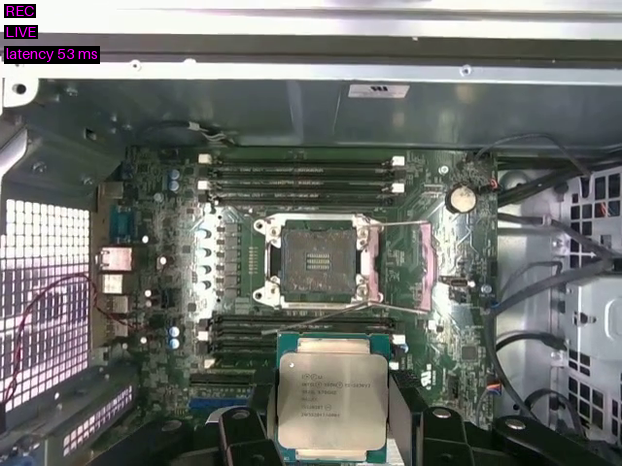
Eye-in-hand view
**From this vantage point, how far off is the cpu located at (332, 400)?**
0.147 m

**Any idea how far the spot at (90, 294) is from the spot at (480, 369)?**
0.304 m

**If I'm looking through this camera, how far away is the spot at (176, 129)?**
0.270 m

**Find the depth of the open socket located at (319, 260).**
0.307 m

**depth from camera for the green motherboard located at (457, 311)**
0.308 m

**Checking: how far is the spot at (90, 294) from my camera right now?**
0.274 m

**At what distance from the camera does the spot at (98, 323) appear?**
0.281 m

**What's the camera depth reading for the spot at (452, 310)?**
0.308 m

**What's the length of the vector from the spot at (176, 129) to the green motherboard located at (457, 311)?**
0.255 m

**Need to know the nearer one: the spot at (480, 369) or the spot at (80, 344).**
the spot at (80, 344)

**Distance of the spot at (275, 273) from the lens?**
0.308 m

